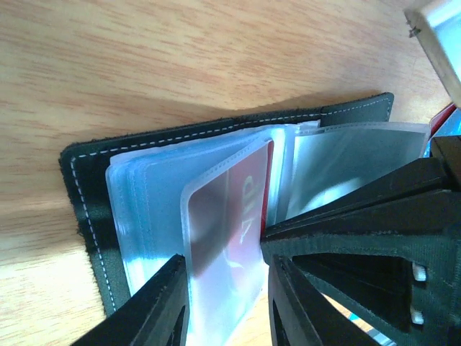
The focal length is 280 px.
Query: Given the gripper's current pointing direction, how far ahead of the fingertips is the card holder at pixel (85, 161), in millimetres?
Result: 5 mm
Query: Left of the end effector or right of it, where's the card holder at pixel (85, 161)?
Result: left
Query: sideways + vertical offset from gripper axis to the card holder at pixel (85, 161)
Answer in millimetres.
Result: 44 mm left, 38 mm up
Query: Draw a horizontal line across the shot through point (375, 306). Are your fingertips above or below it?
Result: above
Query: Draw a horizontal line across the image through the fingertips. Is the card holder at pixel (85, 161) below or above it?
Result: above
